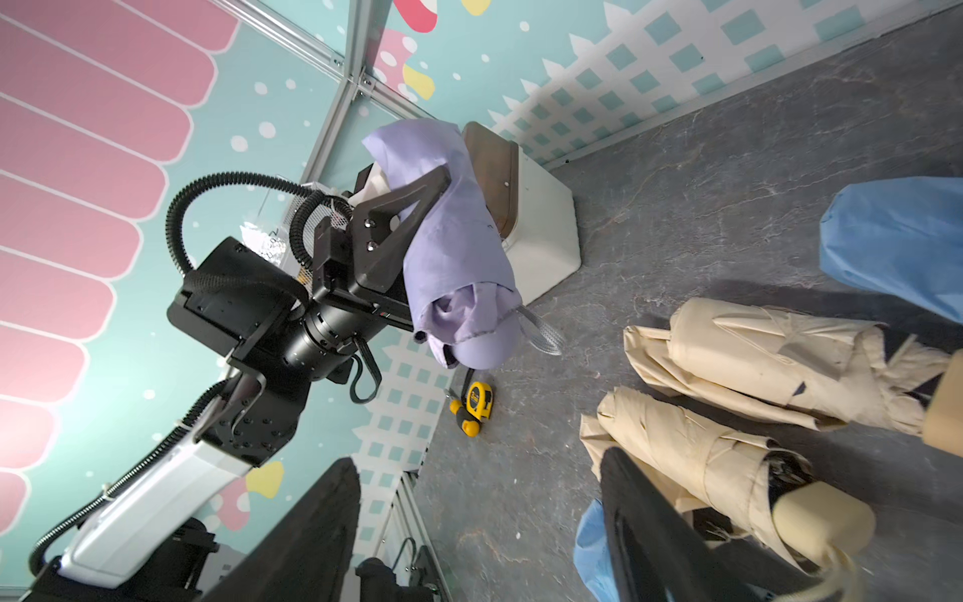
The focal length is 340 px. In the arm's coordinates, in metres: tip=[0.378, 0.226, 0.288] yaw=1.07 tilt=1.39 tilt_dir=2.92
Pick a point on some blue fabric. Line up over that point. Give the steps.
Blue fabric: pixel (864, 252)
Spot straight below the gripper: (827, 566)
Error right in the picture ~ 0.107 m
Error up in the picture ~ 0.143 m
Picture right, in the arm's axes = (cos(yaw), sin(yaw)) = (cos(1.07), sin(1.07)) = (0.480, 0.877)
Picture up, in the arm's axes = (-sin(yaw), cos(yaw)) = (-0.877, 0.480)
Move = error right * picture right + error up * picture up = 0.107 * (0.480, 0.877) + 0.143 * (-0.877, 0.480) = (-0.074, 0.162) m
Goal = tip + move = (0.378, 0.226) + (-0.074, 0.162) = (0.304, 0.388) m
Distance to move = sqrt((-0.074)**2 + 0.162**2) = 0.178 m
Already lined up (within 0.02 m)? 0.178 >= 0.02, so no
